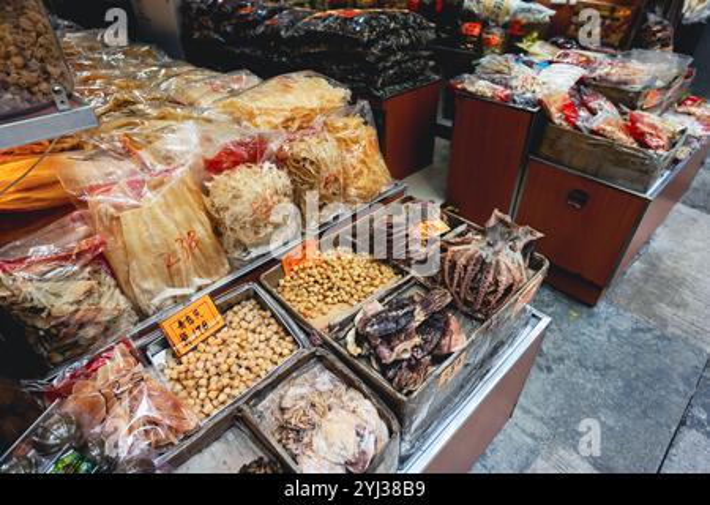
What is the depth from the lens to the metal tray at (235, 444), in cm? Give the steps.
Opposite edges: (157, 469), (295, 468)
True span across the line of sight ≈ 32.8 cm
Apparent span = sqrt((295 - 157)^2 + (469 - 468)^2) = 138 px
Focal length ≈ 400 px
Depth = focal length * true span / apparent span = 400 * 32.8 / 138 = 95.1 cm
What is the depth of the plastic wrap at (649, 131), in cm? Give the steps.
Opposite edges: (626, 118), (674, 142)
True span across the line of sight ≈ 27.1 cm
Apparent span = sqrt((674 - 626)^2 + (142 - 118)^2) = 54 px
Depth = focal length * true span / apparent span = 400 * 27.1 / 54 = 200.7 cm
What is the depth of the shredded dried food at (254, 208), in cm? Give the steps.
Opposite edges: (211, 218), (292, 185)
True span across the line of sight ≈ 29.0 cm
Apparent span = sqrt((292 - 211)^2 + (218 - 185)^2) = 87 px
Depth = focal length * true span / apparent span = 400 * 29.0 / 87 = 133.3 cm
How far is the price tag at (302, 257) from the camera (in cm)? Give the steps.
Opposite edges: (282, 269), (318, 242)
True span across the line of sight ≈ 16.3 cm
Apparent span = sqrt((318 - 282)^2 + (269 - 242)^2) = 45 px
Depth = focal length * true span / apparent span = 400 * 16.3 / 45 = 144.9 cm
